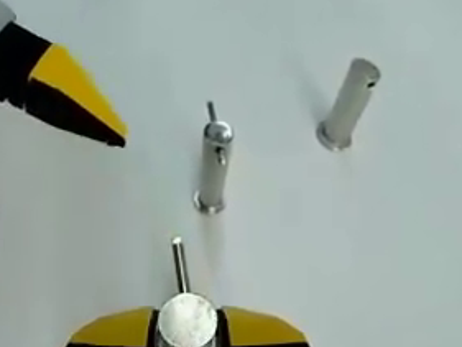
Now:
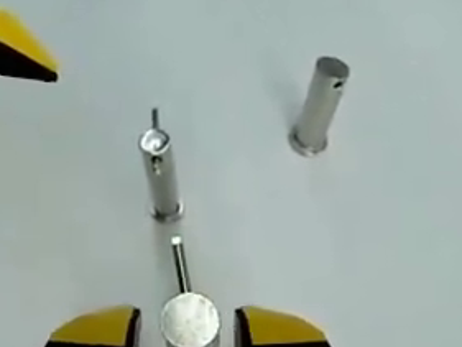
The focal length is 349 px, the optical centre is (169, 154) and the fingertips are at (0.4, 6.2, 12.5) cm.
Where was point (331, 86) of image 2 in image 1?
[364, 86]
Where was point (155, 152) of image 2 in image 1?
[220, 142]
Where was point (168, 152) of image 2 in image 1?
[230, 143]
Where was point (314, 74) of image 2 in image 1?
[348, 75]
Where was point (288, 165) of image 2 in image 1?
[319, 160]
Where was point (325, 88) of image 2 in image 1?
[358, 88]
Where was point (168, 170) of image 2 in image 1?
[227, 161]
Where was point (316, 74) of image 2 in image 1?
[350, 75]
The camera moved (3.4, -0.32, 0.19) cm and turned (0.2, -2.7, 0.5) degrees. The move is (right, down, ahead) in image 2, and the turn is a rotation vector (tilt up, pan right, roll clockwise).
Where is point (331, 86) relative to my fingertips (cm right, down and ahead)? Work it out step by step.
In image 1: (364, 86)
Lens distortion: too large to triangulate
Estimated depth ~ 17.0 cm
Right of the camera ~ 8.6 cm
Down from the camera ~ -3.7 cm
From the fingertips = (right, down, depth) - fingertips = (8.6, -3.7, 17.0) - (0.4, 6.2, 12.5) = (8.2, -9.9, 4.5) cm
Would the fingertips close on that exact spot? no
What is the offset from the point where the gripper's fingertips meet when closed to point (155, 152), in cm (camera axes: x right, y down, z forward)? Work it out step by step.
In image 1: (220, 142)
Lens distortion: small
Without the rotation = (220, 142) rotated by (-0.2, 2.7, -0.5) degrees = (237, 143)
Disparity in x = 237 - 155 = 82 px
Pixels from centre = 237 - 169 = 68 px
Depth = (focal length * move right - pixels from centre * move ahead) / disparity = (349 * 3.4 - 68 * 0.19) / 82 = (1186.6 - 12.92) / 82 = 1173.68 / 82 = 14.3 cm
Right of the camera = (x - centre x) * depth / focal length = (155 - 169) * 14.3 / 349 = -0.6 cm
Down from the camera = (y - centre y) * depth / focal length = (152 - 154) * 14.3 / 349 = -0.1 cm
From the fingertips = (right, down, depth) - fingertips = (-0.6, -0.1, 14.3) - (0.4, 6.2, 12.5) = (-1.0, -6.3, 1.8) cm
Would the fingertips close on that exact spot? no
